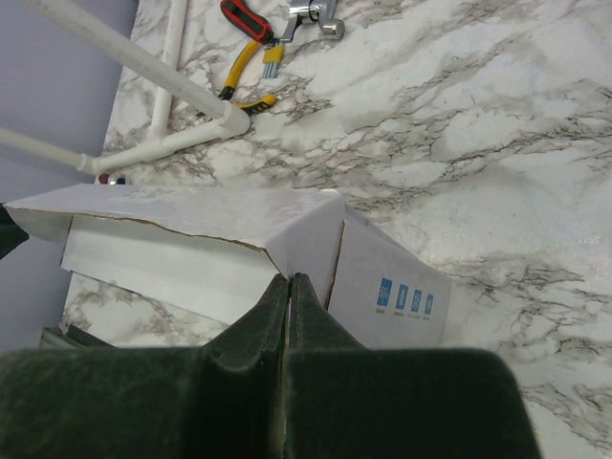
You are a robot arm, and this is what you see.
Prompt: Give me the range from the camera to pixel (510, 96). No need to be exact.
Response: 34 cm

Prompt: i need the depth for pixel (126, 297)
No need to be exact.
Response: 62 cm

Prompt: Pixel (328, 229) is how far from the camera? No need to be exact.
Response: 16 cm

